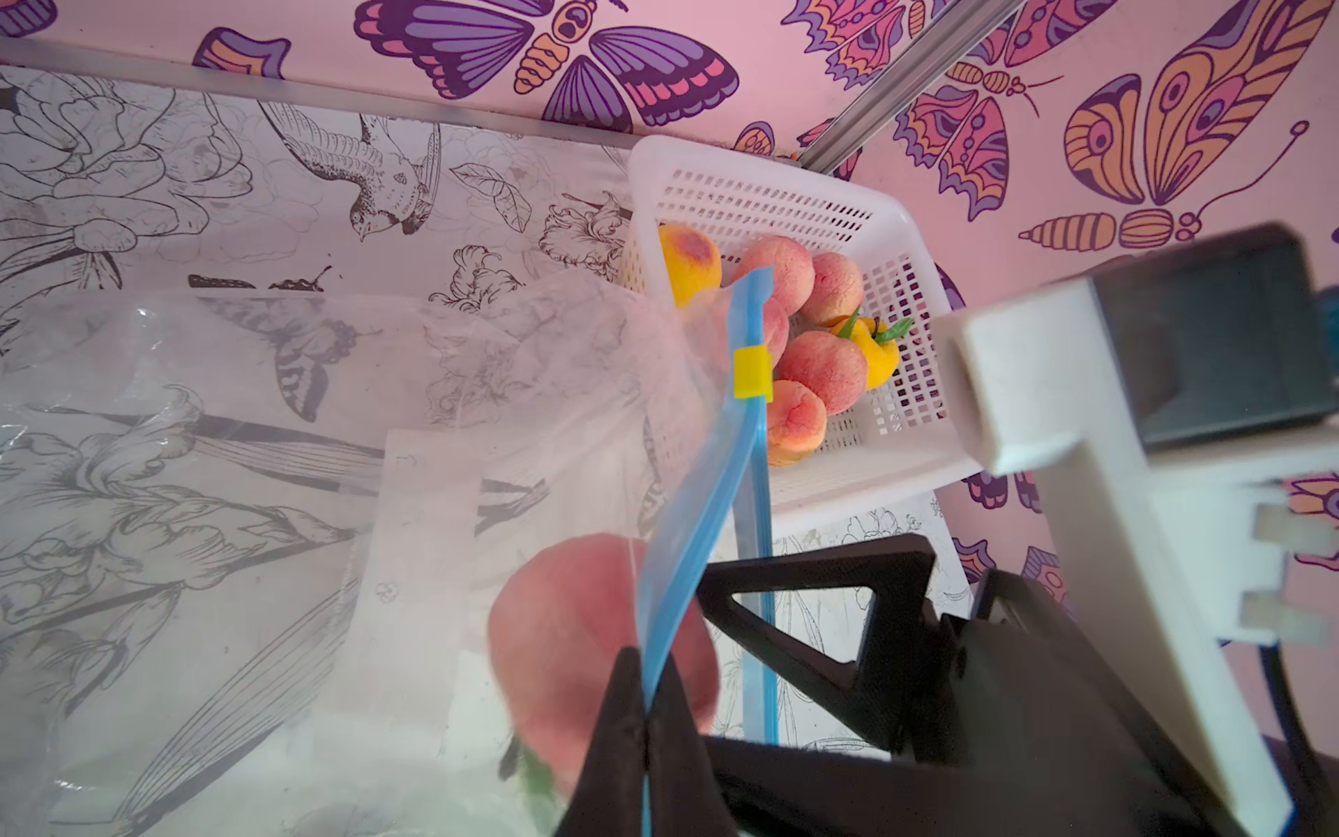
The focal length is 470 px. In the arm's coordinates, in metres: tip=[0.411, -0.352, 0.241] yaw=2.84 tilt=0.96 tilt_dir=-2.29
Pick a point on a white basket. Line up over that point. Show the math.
White basket: at (690, 190)
Where the gripper would land: (455, 633)
Error right in the image ~ 0.103 m
Error up in the image ~ 0.275 m
Image right, in the arm's axes = (cos(yaw), sin(yaw)) = (cos(2.84), sin(2.84)) = (-0.955, 0.297)
Image up, in the arm's axes = (-sin(yaw), cos(yaw)) = (-0.297, -0.955)
Move = error right * image right + error up * image up = 0.103 * (-0.955, 0.297) + 0.275 * (-0.297, -0.955) = (-0.180, -0.232) m
New position = tip + move = (0.411, -0.352) + (-0.180, -0.232) = (0.231, -0.584) m
Distance to move = sqrt((-0.180)**2 + (-0.232)**2) = 0.294 m
Already lined up (within 0.02 m)? 0.294 >= 0.02, so no
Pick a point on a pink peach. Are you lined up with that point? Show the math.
Pink peach: at (825, 361)
Where the gripper would land: (455, 633)
Error right in the image ~ 0.262 m
Error up in the image ~ 0.200 m
Image right, in the arm's axes = (cos(yaw), sin(yaw)) = (cos(2.84), sin(2.84)) = (-0.955, 0.297)
Image up, in the arm's axes = (-sin(yaw), cos(yaw)) = (-0.297, -0.955)
Move = error right * image right + error up * image up = 0.262 * (-0.955, 0.297) + 0.200 * (-0.297, -0.955) = (-0.310, -0.113) m
New position = tip + move = (0.411, -0.352) + (-0.310, -0.113) = (0.101, -0.465) m
Distance to move = sqrt((-0.310)**2 + (-0.113)**2) = 0.330 m
Lined up (within 0.02 m)? 0.330 >= 0.02, so no
